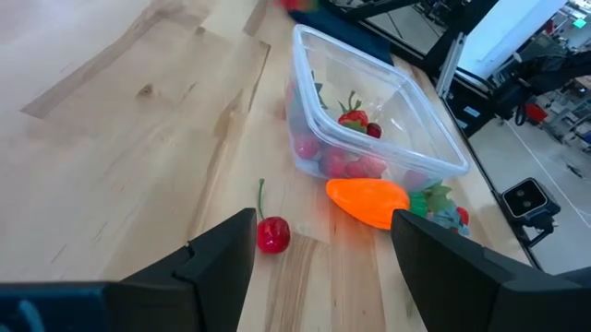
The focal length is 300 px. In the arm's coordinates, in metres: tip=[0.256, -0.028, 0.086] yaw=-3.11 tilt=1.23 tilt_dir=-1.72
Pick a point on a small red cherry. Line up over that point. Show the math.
Small red cherry: at (272, 234)
Spot straight below the gripper: (252, 301)
Gap right in the picture ≈ 0.002 m
Gap up in the picture ≈ 0.032 m
Picture right, in the arm's axes = (cos(yaw), sin(yaw)) = (cos(-3.11), sin(-3.11)) = (-1.000, -0.032)
Picture up, in the arm's axes = (-sin(yaw), cos(yaw)) = (0.032, -1.000)
Move = gap right × picture right + gap up × picture up = 0.002 × (-1.000, -0.032) + 0.032 × (0.032, -1.000) = (-0.001, -0.032) m
New position = tip + move = (0.256, -0.028) + (-0.001, -0.032) = (0.255, -0.060) m
Length of the move = √((-0.001)² + (-0.032)²) = 0.032 m
Lined up before the move (within 0.02 m)? 0.032 ≥ 0.02, so no
